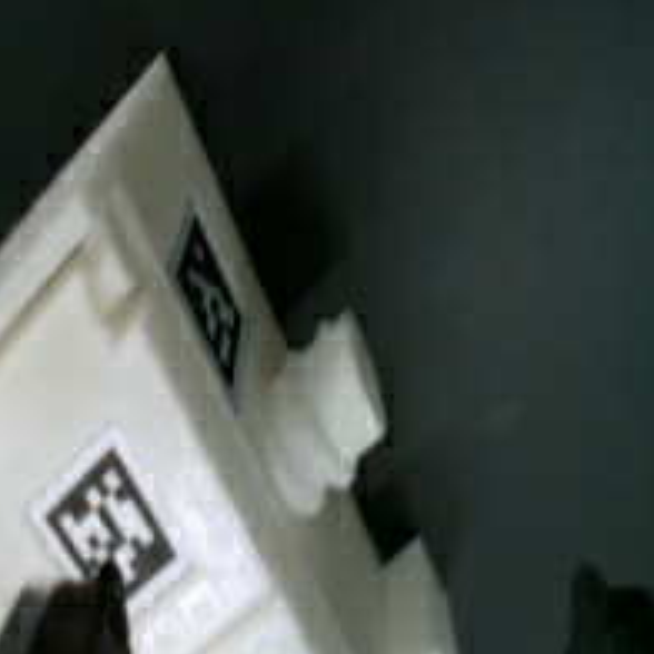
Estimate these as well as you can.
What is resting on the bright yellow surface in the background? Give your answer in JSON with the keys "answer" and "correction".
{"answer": "a whitish structure with a knob sticking out of its side", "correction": "the background surface is dark grey or nearly black, not bright yellow"}

How far from the camera would you say the point at (141, 368) is? (in inches)
3.9 inches

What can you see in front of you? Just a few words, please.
A whitish object with a protruding knob and printed tags, a dark surface, and my dark gripper tips.

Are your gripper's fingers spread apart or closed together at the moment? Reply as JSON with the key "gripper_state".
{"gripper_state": "spread apart"}

Between the point at (335, 408) and point (111, 205), which is nearer the lens?
point (111, 205)

